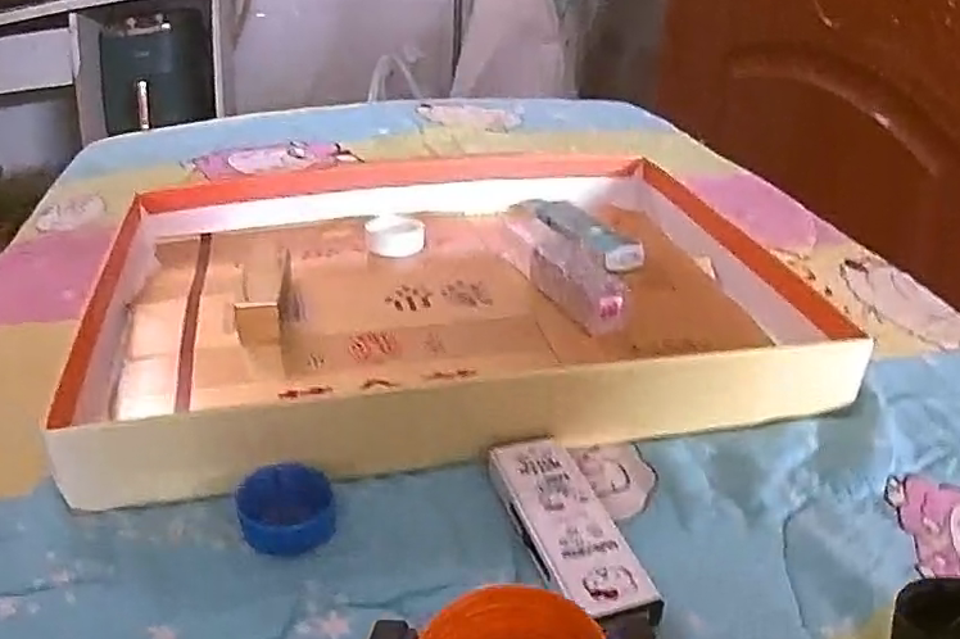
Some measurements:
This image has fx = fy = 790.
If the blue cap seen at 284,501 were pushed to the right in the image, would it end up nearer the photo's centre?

Yes

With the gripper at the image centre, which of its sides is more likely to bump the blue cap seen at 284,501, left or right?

Left

